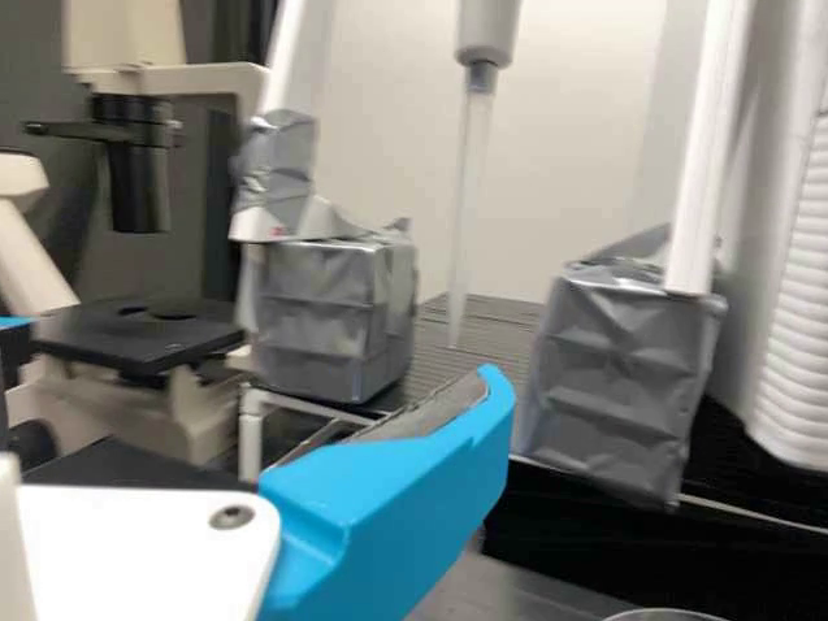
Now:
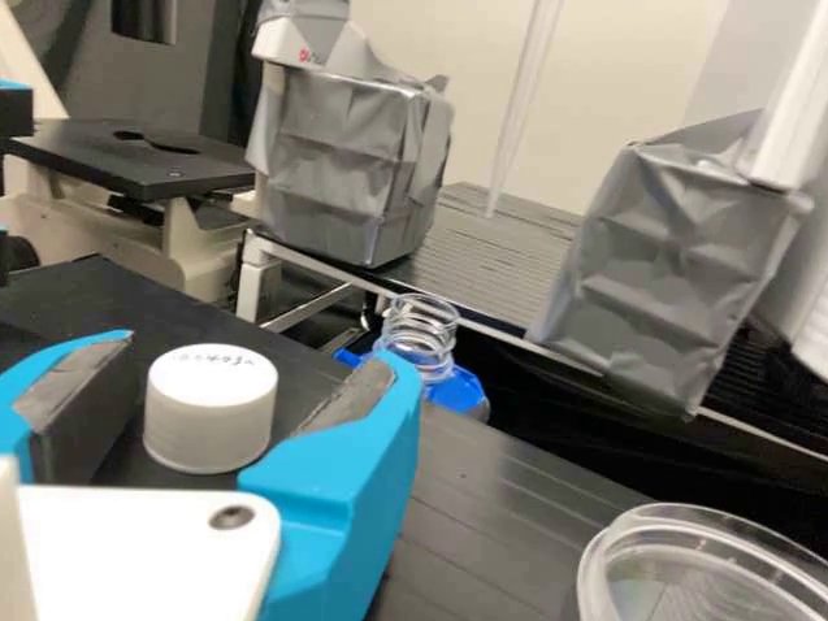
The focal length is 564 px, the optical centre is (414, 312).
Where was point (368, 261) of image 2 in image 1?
[356, 398]
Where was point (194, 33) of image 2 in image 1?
[187, 197]
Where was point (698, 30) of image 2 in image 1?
[632, 131]
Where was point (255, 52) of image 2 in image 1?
[234, 236]
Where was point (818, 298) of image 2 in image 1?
[758, 381]
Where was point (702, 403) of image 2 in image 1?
[682, 490]
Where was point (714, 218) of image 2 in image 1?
[644, 326]
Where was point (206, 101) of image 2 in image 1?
[203, 253]
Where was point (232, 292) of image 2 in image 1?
[235, 442]
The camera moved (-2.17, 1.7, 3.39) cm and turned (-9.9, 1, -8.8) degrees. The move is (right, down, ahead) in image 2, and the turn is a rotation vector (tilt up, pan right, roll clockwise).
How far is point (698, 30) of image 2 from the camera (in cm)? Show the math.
In image 1: (632, 131)
Lens distortion: small
With the camera's turn undone = (632, 131) rotated by (9.9, -1, 8.8) degrees = (670, 57)
Shift in x = 670 - 698 = -28 px
Pixels from centre = 670 - 414 = 256 px
Depth = (focal length · move right - pixels from centre · move ahead) / shift = (564 · (-2.17) - 256 · 3.39) / (-28) = (-1223.88 - 867.84) / (-28) = -2091.72 / (-28) = 74.7 cm
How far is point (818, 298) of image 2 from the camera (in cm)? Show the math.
In image 1: (758, 381)
Lens distortion: small
With the camera's turn undone = (758, 381) rotated by (9.9, -1, 8.8) degrees = (733, 333)
Shift in x = 733 - 818 = -85 px
Pixels from centre = 733 - 414 = 319 px
Depth = (focal length · move right - pixels from centre · move ahead) / shift = (564 · (-2.17) - 319 · 3.39) / (-85) = (-1223.88 - 1081.41) / (-85) = -2305.29 / (-85) = 27.1 cm
